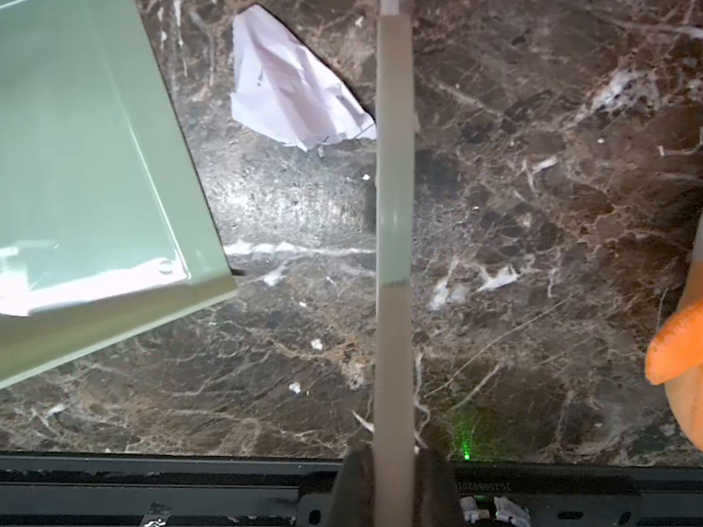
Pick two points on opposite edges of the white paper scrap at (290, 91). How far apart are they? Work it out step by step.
Actual size ≈ 3.7 cm
Endpoints: (254, 130), (320, 60)
Size in pixels = √((320 − 254)² + (130 − 60)²) = 96 px
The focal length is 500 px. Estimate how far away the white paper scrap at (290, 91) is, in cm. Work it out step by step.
Distance = focal length × actual size ÷ size in pixels = 500 × 3.7 ÷ 96 = 19.3 cm
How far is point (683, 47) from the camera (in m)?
0.204
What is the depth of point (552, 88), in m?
0.205
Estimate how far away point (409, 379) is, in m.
0.088
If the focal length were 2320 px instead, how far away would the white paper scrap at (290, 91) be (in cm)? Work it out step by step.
Distance = focal length × actual size ÷ size in pixels = 2320 × 3.7 ÷ 96 = 89.4 cm
